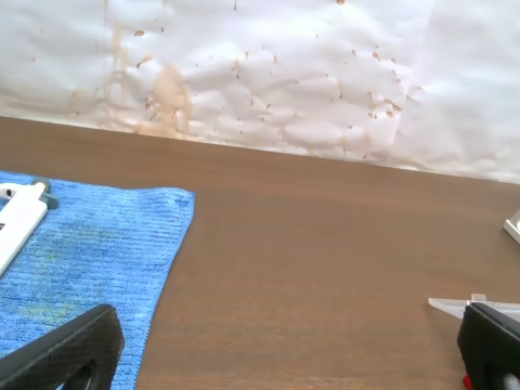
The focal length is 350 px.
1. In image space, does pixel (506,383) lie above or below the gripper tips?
Below.
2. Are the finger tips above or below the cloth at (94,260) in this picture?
Below.
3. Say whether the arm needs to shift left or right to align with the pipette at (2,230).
Left.
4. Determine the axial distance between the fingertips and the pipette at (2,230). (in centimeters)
18.0 centimeters.
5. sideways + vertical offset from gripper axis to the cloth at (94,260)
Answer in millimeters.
Left by 189 millimeters and down by 127 millimeters.
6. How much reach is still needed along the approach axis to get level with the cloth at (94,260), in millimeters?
185 millimeters.
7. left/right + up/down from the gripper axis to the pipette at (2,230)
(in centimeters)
Left by 26.5 centimeters and down by 9.4 centimeters.
